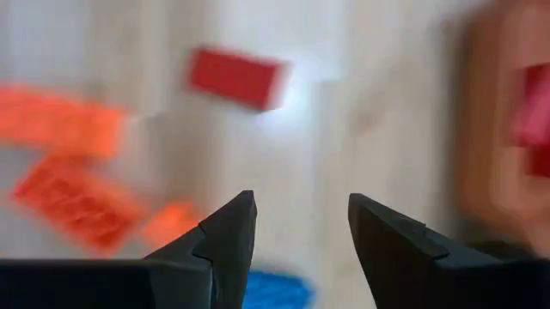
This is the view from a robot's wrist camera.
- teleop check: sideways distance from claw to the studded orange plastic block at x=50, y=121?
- 14.1 cm left, more or less.
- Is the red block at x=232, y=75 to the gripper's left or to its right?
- Left for the red block at x=232, y=75.
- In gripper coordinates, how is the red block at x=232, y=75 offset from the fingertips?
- Go 4.2 cm left, 4.1 cm up and 9.3 cm forward.
